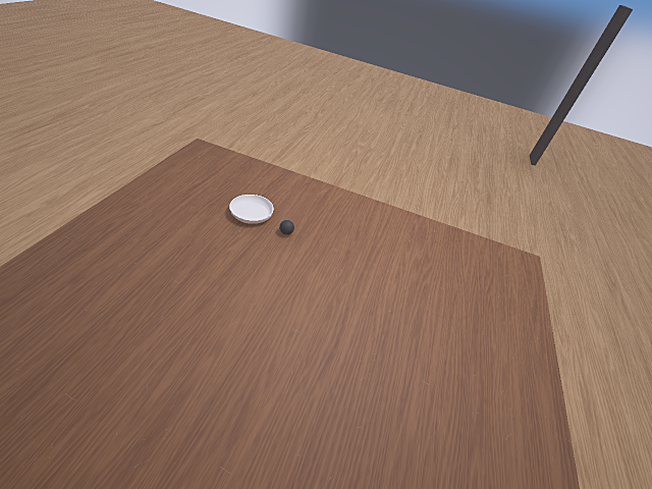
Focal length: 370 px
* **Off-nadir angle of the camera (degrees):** 49
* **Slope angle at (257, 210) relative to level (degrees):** 0
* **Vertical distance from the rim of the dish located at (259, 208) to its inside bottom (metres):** 0.019
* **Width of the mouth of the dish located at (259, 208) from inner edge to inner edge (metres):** 0.113
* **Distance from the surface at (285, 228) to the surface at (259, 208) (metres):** 0.130
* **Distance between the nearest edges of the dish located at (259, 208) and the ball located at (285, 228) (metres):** 0.039
